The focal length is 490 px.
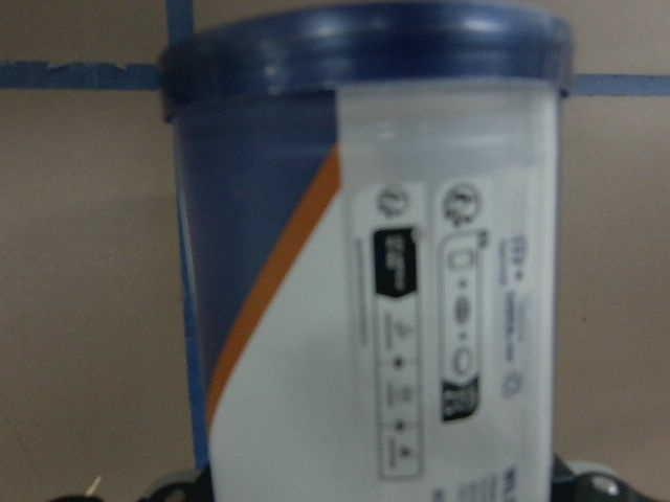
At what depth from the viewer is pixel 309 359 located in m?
0.077

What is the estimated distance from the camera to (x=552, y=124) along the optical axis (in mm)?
107

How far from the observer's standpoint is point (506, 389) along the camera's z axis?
3.62 inches

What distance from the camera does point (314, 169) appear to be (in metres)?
0.072

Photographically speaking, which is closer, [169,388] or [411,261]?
[411,261]

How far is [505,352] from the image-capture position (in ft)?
0.294

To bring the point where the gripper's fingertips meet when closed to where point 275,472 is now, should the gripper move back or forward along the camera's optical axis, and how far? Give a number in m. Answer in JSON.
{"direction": "back", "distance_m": 0.077}

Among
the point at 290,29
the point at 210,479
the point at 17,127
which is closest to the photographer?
the point at 290,29

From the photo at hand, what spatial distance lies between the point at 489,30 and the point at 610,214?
0.181m

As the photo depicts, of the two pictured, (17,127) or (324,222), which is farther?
(17,127)

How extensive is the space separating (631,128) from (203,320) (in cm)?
22.5

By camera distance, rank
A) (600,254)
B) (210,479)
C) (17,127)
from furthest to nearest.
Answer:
(600,254), (17,127), (210,479)

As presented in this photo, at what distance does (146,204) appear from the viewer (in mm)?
182

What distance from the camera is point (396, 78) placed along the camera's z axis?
0.070m

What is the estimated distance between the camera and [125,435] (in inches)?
7.05

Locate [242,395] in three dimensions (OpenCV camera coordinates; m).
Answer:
(-0.016, 0.025, 0.084)

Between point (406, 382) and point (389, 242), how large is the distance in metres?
0.022

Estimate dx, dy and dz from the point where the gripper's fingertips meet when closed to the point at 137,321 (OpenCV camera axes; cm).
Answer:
(-8.6, -3.2, 2.0)

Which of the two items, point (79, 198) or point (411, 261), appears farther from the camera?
point (79, 198)

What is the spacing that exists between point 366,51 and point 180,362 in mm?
148

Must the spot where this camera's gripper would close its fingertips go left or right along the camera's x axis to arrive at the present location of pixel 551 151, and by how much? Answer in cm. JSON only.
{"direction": "right", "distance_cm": 3.9}

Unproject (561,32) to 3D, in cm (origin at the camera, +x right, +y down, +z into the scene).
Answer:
(6.8, -6.7, 14.6)

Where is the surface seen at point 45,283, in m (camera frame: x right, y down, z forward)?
(-0.105, 0.011, 0.174)

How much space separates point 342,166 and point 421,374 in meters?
0.034

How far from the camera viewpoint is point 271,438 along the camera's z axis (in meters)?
0.082

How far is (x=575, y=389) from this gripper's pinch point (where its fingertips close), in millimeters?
113

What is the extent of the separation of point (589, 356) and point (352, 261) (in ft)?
0.632
